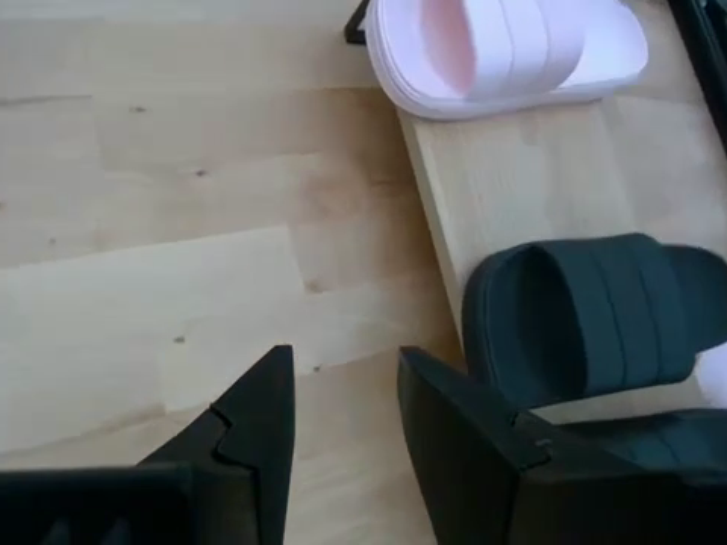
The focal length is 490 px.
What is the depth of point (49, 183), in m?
0.26
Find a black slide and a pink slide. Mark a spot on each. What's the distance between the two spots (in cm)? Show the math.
Black slide: pixel (595, 312), depth ≈ 26.2 cm
Pink slide: pixel (474, 58), depth ≈ 27.6 cm
Difference across the image ≈ 15.5 cm
Depth difference = 27.6 - 26.2 = 1.4 cm
Straight-line distance = √(difference across the image² + depth difference²) = √(15.5² + 1.4²) = 15.6 cm
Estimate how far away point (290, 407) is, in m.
0.09
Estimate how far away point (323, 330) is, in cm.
30.4
